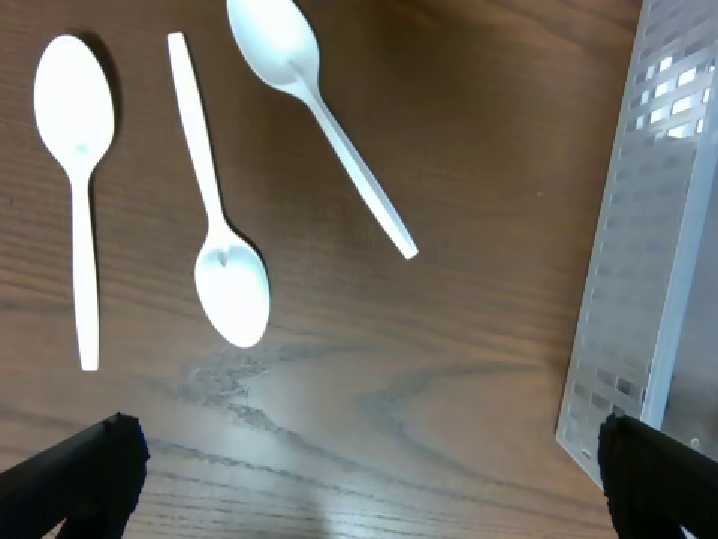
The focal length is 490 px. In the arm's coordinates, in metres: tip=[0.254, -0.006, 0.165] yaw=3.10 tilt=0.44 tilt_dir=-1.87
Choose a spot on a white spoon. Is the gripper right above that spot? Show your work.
White spoon: pixel (271, 30)
Spot straight below the gripper: (327, 320)
Offset right in the image ≈ -0.030 m
Offset up in the image ≈ 0.153 m
Image right, in the arm's axes = (cos(yaw), sin(yaw)) = (cos(3.10), sin(3.10)) = (-0.999, 0.042)
Image up, in the arm's axes = (-sin(yaw), cos(yaw)) = (-0.042, -0.999)
Move = offset right · image right + offset up · image up = -0.030 · (-0.999, 0.042) + 0.153 · (-0.042, -0.999) = (0.024, -0.154) m
New position = tip + move = (0.254, -0.006) + (0.024, -0.154) = (0.278, -0.160) m
Length of the move = √(0.024² + (-0.154)²) = 0.156 m
Lined up (within 0.02 m)? 0.156 ≥ 0.02, so no
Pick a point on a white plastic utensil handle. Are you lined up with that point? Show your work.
White plastic utensil handle: pixel (83, 231)
Spot straight below the gripper: (327, 320)
Offset right in the image ≈ -0.128 m
Offset up in the image ≈ 0.047 m
Image right, in the arm's axes = (cos(yaw), sin(yaw)) = (cos(3.10), sin(3.10)) = (-0.999, 0.042)
Image up, in the arm's axes = (-sin(yaw), cos(yaw)) = (-0.042, -0.999)
Move = offset right · image right + offset up · image up = -0.128 · (-0.999, 0.042) + 0.047 · (-0.042, -0.999) = (0.126, -0.052) m
New position = tip + move = (0.254, -0.006) + (0.126, -0.052) = (0.380, -0.058) m
Length of the move = √(0.126² + (-0.052)²) = 0.136 m
Lined up (within 0.02 m)? 0.136 ≥ 0.02, so no
